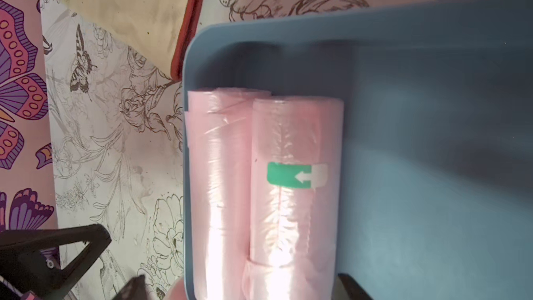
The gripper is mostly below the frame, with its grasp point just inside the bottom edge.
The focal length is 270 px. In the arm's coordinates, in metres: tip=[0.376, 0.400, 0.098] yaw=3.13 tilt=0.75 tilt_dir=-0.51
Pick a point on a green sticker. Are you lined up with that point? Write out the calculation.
Green sticker: pixel (287, 175)
Going straight down, the gripper lands at: (295, 249)
Offset right in the picture ≈ -0.003 m
Offset up in the picture ≈ 0.033 m
Picture right, in the arm's axes = (cos(yaw), sin(yaw)) = (cos(3.13), sin(3.13)) = (-1.000, 0.012)
Picture up, in the arm's axes = (-sin(yaw), cos(yaw)) = (-0.012, -1.000)
Move = offset right * picture right + offset up * picture up = -0.003 * (-1.000, 0.012) + 0.033 * (-0.012, -1.000) = (0.003, -0.033) m
New position = tip + move = (0.376, 0.400) + (0.003, -0.033) = (0.379, 0.367) m
Length of the move = sqrt(0.003^2 + (-0.033)^2) = 0.033 m
Lined up (within 0.02 m)? 0.033 >= 0.02, so no
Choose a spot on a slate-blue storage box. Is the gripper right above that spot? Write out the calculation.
Slate-blue storage box: pixel (482, 154)
Going straight down, the gripper lands at: (295, 249)
Offset right in the picture ≈ 0.063 m
Offset up in the picture ≈ 0.044 m
Picture right, in the arm's axes = (cos(yaw), sin(yaw)) = (cos(3.13), sin(3.13)) = (-1.000, 0.012)
Picture up, in the arm's axes = (-sin(yaw), cos(yaw)) = (-0.012, -1.000)
Move = offset right * picture right + offset up * picture up = 0.063 * (-1.000, 0.012) + 0.044 * (-0.012, -1.000) = (-0.064, -0.043) m
New position = tip + move = (0.376, 0.400) + (-0.064, -0.043) = (0.312, 0.357) m
Length of the move = sqrt((-0.064)^2 + (-0.043)^2) = 0.077 m
Lined up (within 0.02 m)? 0.077 >= 0.02, so no
